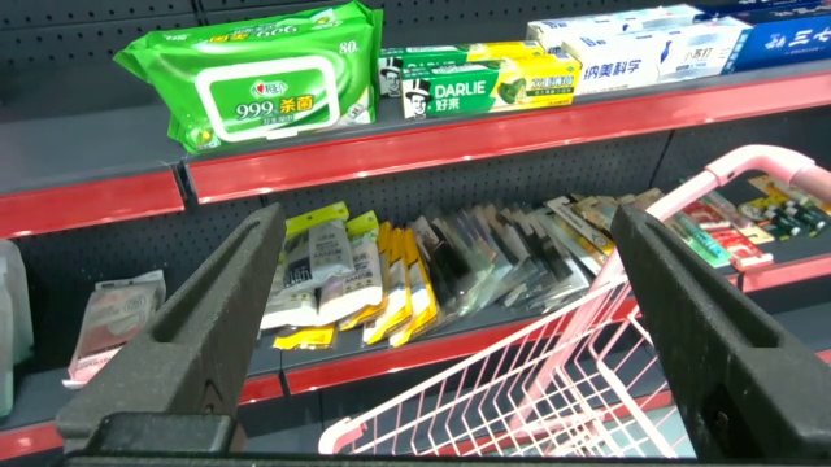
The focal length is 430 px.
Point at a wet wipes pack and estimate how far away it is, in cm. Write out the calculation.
Location: (269, 78)
Opposite edges: (160, 94), (376, 61)
Apparent span = √((376 - 160)² + (94 - 61)²) = 219 px
True span ≈ 18.6 cm
Depth = focal length · true span / apparent span = 430 · 18.6 / 219 = 36.5 cm
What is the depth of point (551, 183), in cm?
92.7
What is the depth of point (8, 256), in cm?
70.3
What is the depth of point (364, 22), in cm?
36.0
